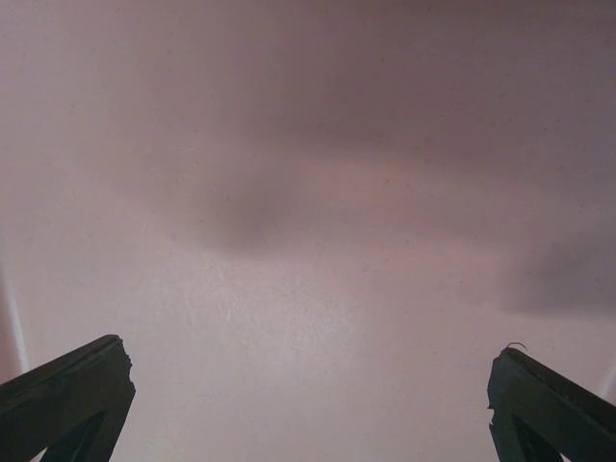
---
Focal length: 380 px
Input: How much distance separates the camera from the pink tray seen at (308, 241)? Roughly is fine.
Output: about 11 centimeters
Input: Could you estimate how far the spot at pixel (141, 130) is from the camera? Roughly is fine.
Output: about 11 centimeters
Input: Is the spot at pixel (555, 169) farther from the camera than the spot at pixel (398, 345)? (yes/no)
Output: no
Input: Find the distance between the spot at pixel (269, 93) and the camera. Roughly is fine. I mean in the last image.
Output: about 10 centimeters
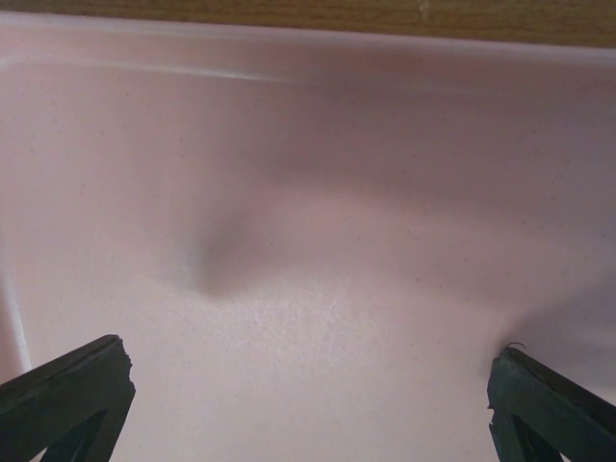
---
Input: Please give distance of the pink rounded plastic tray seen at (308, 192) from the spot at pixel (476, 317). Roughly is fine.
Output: about 5 centimeters
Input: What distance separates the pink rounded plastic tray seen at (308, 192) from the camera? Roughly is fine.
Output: about 9 centimeters
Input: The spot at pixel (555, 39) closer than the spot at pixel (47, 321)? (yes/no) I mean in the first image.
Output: yes
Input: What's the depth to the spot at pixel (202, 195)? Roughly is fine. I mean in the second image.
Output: about 10 centimeters
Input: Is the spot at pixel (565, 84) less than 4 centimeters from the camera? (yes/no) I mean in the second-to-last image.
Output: no
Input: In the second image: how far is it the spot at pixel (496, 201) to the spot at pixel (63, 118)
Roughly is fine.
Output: about 11 centimeters
